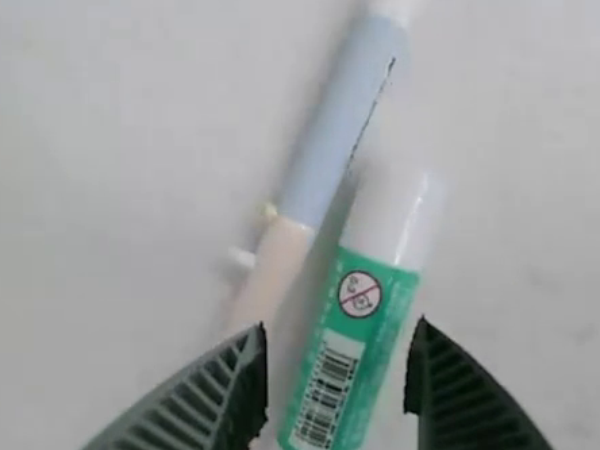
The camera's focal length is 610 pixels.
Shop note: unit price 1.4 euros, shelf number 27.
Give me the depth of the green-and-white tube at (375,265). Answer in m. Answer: 0.133
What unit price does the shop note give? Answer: The unit price is 1.4 euros.
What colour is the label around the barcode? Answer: Green
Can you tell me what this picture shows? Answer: A green tube with a white cap and a barcode lies beside a slim pale blue and cream object on a whitish surface, with two dark ridged gripper fingers at the bottom.
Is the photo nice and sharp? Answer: No, it looks rather soft and blurry, especially towards the top.
